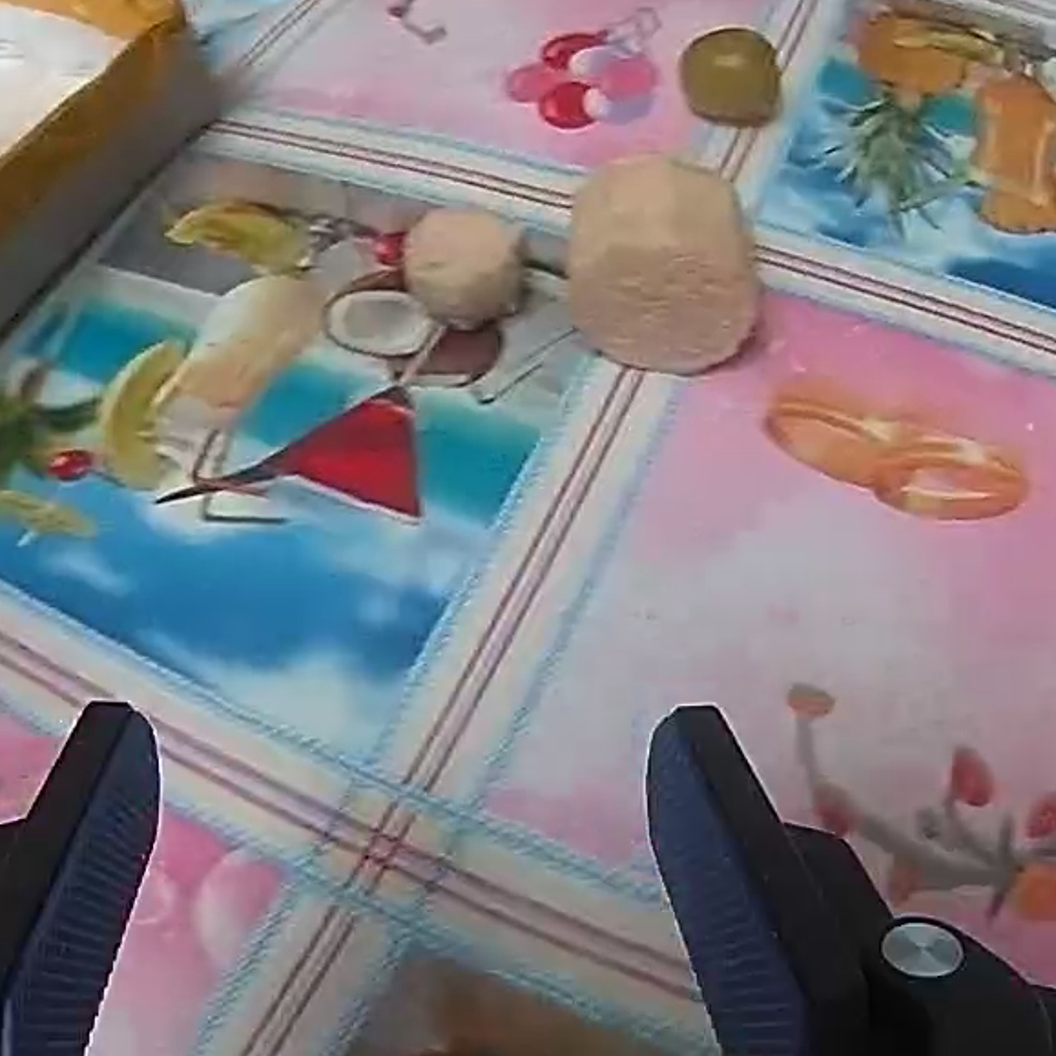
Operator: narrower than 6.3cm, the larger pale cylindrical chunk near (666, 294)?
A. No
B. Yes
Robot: B. Yes
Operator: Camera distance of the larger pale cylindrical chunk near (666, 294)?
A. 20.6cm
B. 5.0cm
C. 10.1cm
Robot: A. 20.6cm
